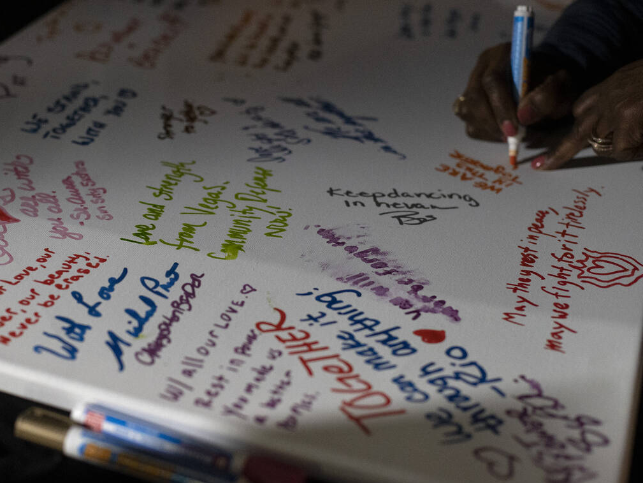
The camera is separated from the capped marker in foreground at pixel (192, 449) by 22 inches.
In the depth comparison of the surface at (511, 71) and the surface at (129, 313), the closer one is the surface at (129, 313).
The camera sees the marker with orange cap at pixel (520, 68) at a depth of 31 inches.
The direct distance between the marker with orange cap at pixel (520, 68) and the capped marker in foreground at pixel (192, 449) works out to 16 inches.
Measured from the camera, the surface at (28, 66) is 38 inches away.
The actual distance between the surface at (239, 368) and the surface at (511, 71) is close to 14 inches.
The 3D distance between the surface at (129, 313) and the surface at (28, 66) comes to 16 inches.
The camera is separated from the surface at (239, 368) by 24 inches.
